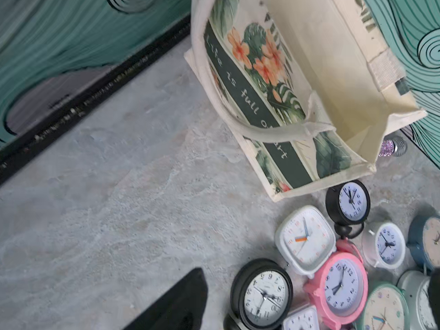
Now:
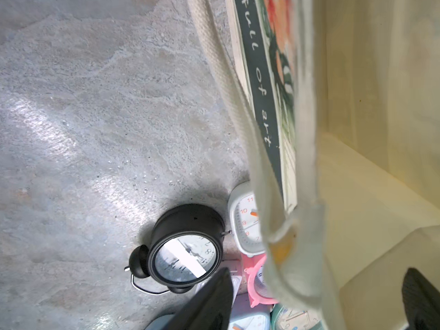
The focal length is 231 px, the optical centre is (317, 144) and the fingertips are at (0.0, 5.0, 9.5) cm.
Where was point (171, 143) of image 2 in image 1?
[220, 219]
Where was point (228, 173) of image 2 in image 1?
[266, 224]
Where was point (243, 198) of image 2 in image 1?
[284, 231]
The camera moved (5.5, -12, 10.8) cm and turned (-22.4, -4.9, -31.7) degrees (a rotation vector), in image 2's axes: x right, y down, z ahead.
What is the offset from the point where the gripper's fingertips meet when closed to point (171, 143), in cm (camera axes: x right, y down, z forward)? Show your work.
Same point in image 1: (220, 219)
Lens distortion: small
With the camera's turn undone = (220, 219) rotated by (22.4, 4.9, 31.7) degrees = (243, 76)
Shift in x = 243 - 171 = 72 px
Pixels from centre = 243 - 317 = -74 px
Depth = (focal length * move right - pixels from centre * move ahead) / shift = (231 * 5.5 - (-74) * 10.8) / 72 = (1270.5 - (-799.2)) / 72 = 2069.7 / 72 = 28.7 cm
Right of the camera = (x - centre x) * depth / focal length = (171 - 317) * 28.7 / 231 = -18.1 cm
Down from the camera = (y - centre y) * depth / focal length = (143 - 144) * 28.7 / 231 = -0.1 cm
From the fingertips = (right, down, depth) - fingertips = (-18.1, -0.1, 28.7) - (0.0, 5.0, 9.5) = (-18.1, -5.1, 19.2) cm
If I closed now, would that point be between the fingertips? no
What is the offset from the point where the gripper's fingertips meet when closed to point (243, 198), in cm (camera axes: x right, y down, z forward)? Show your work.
Same point in image 1: (284, 231)
Lens distortion: small
With the camera's turn undone = (284, 231) rotated by (22.4, 4.9, 31.7) degrees = (290, 118)
Shift in y = 118 - 198 = -80 px
Pixels from centre = 118 - 144 = -26 px
Depth = (focal length * move down - pixels from centre * move ahead) / shift = (231 * (-12) - (-26) * 10.8) / (-80) = (-2772 - (-280.8)) / (-80) = -2491.2 / (-80) = 31.1 cm
Right of the camera ~ -10.0 cm
Down from the camera ~ 6.7 cm
From the fingertips = (right, down, depth) - fingertips = (-10.0, 6.7, 31.1) - (0.0, 5.0, 9.5) = (-10.0, 1.7, 21.6) cm
If I closed now, would that point be between the fingertips? no
